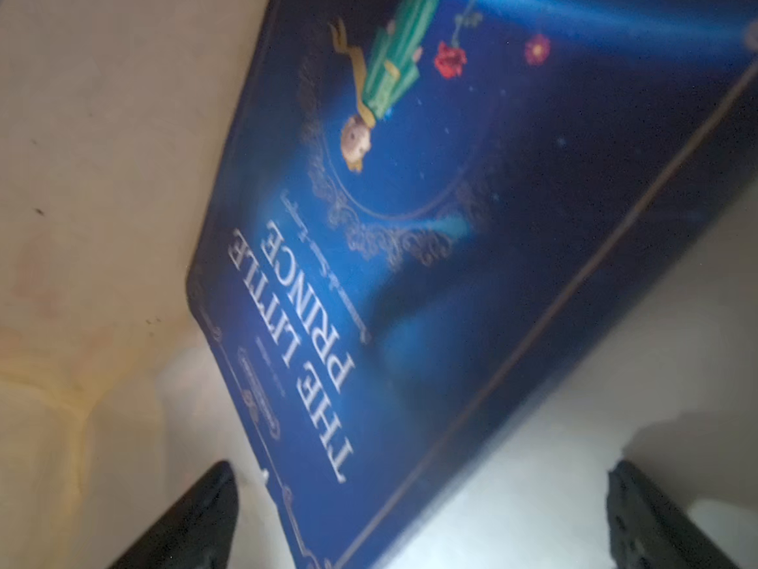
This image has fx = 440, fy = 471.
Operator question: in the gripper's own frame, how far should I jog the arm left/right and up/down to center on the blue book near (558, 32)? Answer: right by 1.0 in, then up by 3.2 in
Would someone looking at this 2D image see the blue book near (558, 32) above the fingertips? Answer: yes
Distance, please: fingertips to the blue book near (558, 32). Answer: 3.6 in
